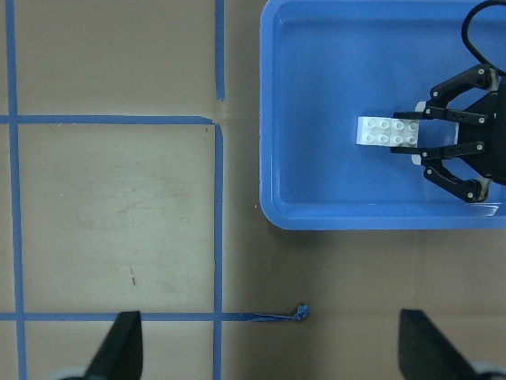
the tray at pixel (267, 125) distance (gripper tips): 0.32 meters
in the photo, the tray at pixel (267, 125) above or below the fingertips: above
